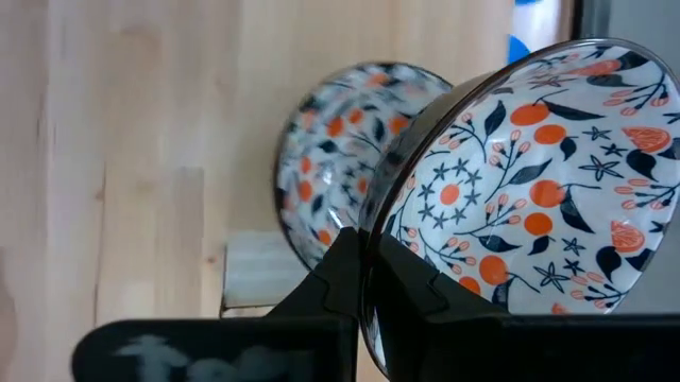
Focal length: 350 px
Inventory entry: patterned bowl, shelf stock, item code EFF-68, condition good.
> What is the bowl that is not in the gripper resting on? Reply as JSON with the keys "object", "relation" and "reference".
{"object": "bowl", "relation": "on", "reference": "light wooden surface"}
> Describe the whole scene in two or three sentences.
The view looks down on a pale wooden surface with visible grain. Two white bowls decorated with orange fruit, dark leaves and small star shapes are in view, one of them at the black gripper's jaws. A small pale block-like item lies near the lower bowl, and bits of blue show at the top edge.
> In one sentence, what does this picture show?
A black gripper holds a patterned bowl over a light wooden surface, with another bowl of a similar pattern below it.
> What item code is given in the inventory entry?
The item code is EFF-68.
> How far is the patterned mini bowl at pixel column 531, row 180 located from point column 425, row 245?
5.6 centimetres
